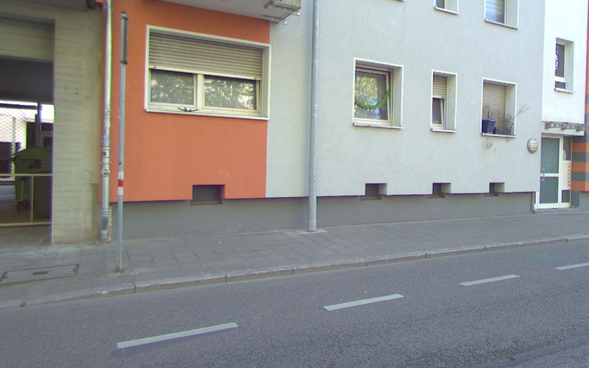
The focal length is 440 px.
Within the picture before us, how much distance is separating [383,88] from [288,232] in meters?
4.01

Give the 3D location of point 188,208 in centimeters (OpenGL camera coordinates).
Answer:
(-185, -41, -799)

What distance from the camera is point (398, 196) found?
32.5 ft

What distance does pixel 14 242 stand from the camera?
709 cm

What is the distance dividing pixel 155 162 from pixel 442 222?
6.08 m

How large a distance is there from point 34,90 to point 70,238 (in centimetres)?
669

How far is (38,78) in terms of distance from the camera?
11.5 meters

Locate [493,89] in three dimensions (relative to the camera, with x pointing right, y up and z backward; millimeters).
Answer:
(5305, 2422, -11118)

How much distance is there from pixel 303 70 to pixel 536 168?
7580mm

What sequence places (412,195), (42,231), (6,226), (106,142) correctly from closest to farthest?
(106,142) < (42,231) < (6,226) < (412,195)

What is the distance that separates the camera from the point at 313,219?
29.5 ft

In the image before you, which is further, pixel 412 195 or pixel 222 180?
pixel 412 195

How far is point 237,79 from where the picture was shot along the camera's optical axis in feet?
28.0

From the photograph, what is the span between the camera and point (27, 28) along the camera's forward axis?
7360mm

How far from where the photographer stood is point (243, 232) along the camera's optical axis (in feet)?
26.8

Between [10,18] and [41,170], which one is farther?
[41,170]

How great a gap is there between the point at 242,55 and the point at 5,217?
5612mm

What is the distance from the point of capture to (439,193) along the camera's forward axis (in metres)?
10.5

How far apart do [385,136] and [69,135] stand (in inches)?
233

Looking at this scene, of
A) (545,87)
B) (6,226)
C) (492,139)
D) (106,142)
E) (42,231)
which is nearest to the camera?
(106,142)

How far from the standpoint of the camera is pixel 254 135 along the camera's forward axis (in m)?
8.18

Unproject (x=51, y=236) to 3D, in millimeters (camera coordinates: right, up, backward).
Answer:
(-3714, -762, -7194)

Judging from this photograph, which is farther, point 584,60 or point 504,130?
point 584,60
